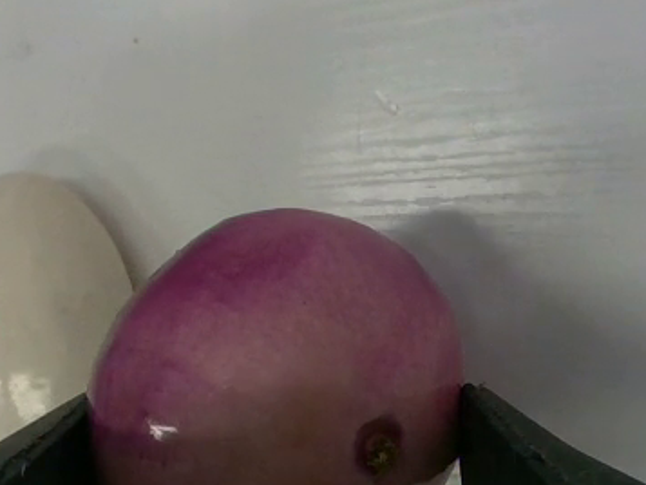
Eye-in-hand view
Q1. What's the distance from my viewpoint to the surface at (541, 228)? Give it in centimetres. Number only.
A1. 16.7

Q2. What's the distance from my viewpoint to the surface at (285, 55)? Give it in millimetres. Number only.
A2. 195

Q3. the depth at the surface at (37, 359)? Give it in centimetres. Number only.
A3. 19.1

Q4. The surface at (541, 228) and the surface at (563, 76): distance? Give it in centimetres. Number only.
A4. 3.4

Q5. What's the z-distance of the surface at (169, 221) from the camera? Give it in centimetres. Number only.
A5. 21.6

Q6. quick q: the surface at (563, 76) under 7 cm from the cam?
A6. No.

